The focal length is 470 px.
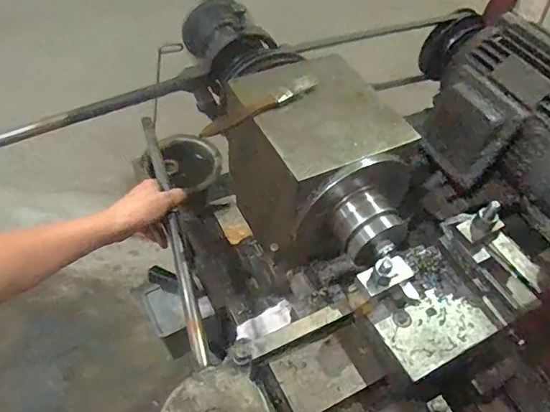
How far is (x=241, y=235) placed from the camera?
29.80 inches

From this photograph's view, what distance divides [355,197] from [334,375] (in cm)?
18.7

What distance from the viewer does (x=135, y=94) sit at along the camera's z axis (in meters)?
0.646

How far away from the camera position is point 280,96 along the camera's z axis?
20.60 inches

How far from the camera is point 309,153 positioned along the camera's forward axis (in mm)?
493

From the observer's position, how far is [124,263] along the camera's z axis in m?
1.619

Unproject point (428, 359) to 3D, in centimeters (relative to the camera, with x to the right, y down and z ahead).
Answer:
(15.0, 15.0, 45.1)

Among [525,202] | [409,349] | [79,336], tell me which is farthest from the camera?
[79,336]

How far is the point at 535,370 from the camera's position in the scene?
59.2cm

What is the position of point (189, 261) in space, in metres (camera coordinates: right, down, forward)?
(-0.139, 0.091, 0.762)

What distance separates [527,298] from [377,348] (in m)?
0.174

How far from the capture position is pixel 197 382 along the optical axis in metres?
0.458

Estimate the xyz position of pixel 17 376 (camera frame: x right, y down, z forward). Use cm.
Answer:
(-71.4, 47.4, 130.7)

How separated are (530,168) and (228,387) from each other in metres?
0.503

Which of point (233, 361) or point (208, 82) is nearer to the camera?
point (233, 361)

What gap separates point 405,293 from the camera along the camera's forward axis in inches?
18.78

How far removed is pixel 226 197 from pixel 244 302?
182 millimetres

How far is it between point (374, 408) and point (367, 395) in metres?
0.014

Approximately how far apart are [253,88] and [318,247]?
0.666 feet

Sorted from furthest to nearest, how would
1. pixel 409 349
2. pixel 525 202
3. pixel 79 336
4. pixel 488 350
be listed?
pixel 79 336
pixel 525 202
pixel 488 350
pixel 409 349

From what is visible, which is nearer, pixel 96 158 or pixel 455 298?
pixel 455 298

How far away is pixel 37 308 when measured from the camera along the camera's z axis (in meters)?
1.389

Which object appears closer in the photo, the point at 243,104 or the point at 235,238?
the point at 243,104
